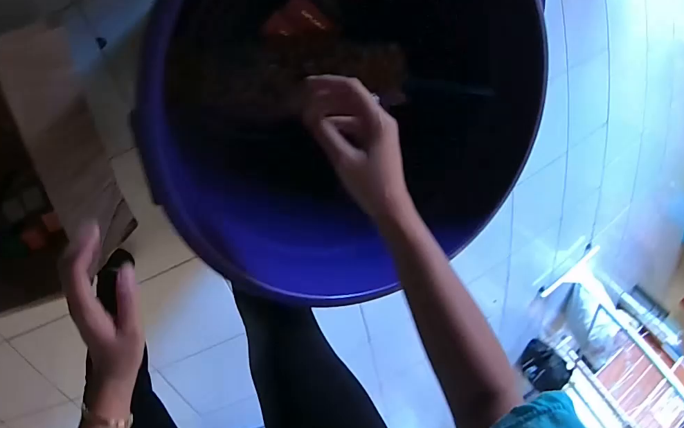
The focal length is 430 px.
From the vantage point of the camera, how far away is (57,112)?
41.2 cm

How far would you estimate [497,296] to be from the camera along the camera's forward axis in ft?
5.295

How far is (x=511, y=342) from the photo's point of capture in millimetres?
1915

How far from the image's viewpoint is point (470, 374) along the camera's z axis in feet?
1.071

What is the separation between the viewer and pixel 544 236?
155.1cm

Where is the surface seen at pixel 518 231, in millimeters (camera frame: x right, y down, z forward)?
(630, 61, 1409)

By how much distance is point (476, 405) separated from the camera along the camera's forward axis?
1.052 ft

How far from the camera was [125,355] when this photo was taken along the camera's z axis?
30.5cm

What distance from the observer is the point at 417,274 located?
0.348 m

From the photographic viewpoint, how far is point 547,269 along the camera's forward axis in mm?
1726
